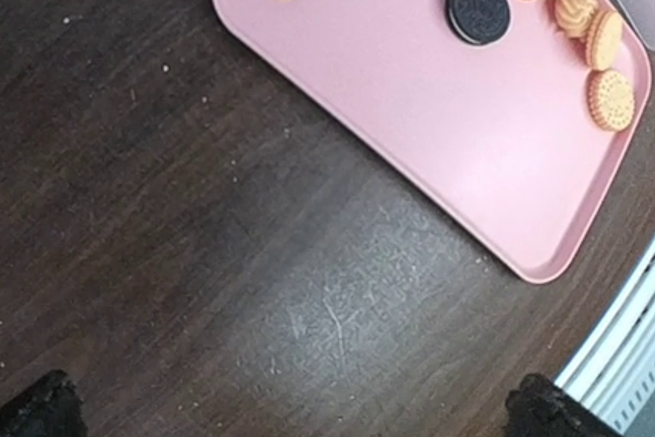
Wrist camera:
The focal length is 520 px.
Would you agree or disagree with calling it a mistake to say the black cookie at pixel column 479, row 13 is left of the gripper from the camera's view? agree
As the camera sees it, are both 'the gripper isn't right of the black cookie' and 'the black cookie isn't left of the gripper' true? yes
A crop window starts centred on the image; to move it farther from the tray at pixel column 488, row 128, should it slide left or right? left
